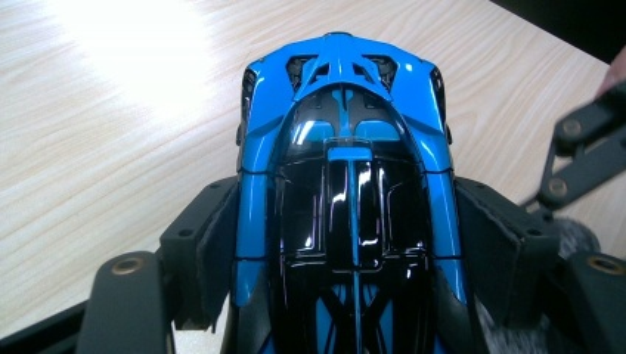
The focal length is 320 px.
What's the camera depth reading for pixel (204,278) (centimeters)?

6.7 cm

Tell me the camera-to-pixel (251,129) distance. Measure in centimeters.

9.0 cm

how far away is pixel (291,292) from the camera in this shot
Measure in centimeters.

7.5 cm

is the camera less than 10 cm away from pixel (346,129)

yes

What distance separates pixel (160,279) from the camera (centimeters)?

6.1 cm

